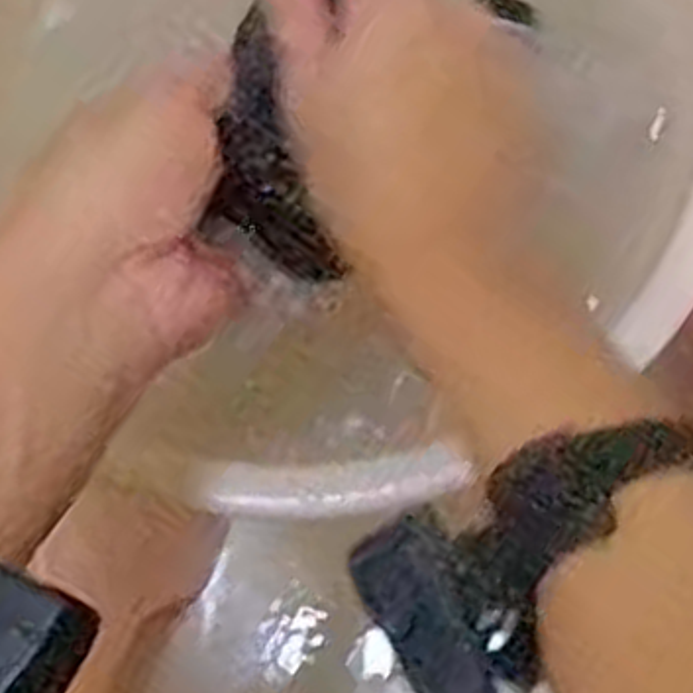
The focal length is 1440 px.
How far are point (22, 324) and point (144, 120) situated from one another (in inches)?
3.09

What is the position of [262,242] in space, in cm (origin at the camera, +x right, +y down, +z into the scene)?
(-2.9, -3.6, 50.4)

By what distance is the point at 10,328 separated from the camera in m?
0.411

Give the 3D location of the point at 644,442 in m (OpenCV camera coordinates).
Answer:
(0.080, 0.026, 0.384)

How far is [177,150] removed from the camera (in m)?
0.458

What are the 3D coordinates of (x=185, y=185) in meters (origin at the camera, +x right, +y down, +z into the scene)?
(-0.050, -0.051, 0.455)

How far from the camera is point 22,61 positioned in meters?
0.669

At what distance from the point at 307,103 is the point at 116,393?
0.429 feet

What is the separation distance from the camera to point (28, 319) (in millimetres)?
413

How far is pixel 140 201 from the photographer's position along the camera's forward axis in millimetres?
435

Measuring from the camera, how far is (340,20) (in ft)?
1.629

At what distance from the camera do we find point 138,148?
443mm

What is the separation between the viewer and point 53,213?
1.383 ft

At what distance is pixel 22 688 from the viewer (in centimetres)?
36.1
